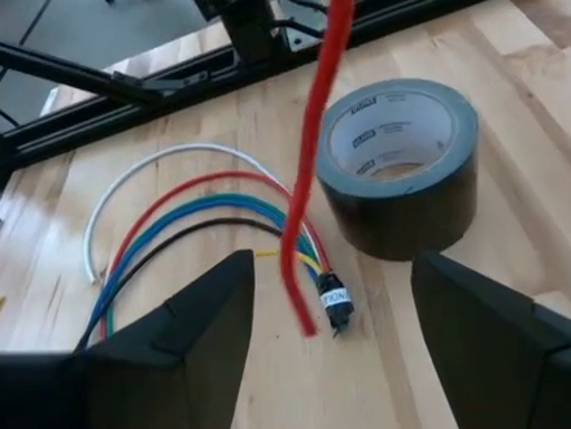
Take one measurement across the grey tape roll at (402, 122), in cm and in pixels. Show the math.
Actual size ≈ 12.4 cm
Edges: (393, 259), (399, 80)
Size in the image = √((399 − 393)² + (259 − 80)²) = 179 px
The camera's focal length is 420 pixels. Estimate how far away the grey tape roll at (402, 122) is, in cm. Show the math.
Distance = focal length × actual size ÷ size in the image = 420 × 12.4 ÷ 179 = 29.1 cm
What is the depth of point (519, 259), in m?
0.264
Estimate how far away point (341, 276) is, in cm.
29.8
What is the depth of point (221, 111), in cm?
47.5
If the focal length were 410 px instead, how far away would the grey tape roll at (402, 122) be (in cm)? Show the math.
Distance = focal length × actual size ÷ size in the image = 410 × 12.4 ÷ 179 = 28.4 cm
